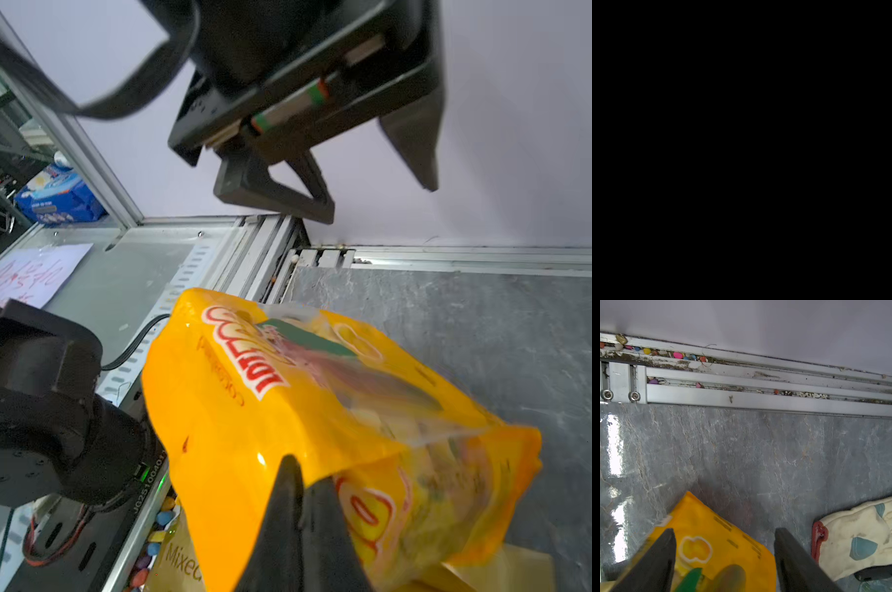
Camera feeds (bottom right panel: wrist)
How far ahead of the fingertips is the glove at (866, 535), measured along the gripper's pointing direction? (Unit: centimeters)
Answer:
13.4 centimeters from the fingertips.
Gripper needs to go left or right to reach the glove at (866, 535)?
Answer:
Right, judging by the image.
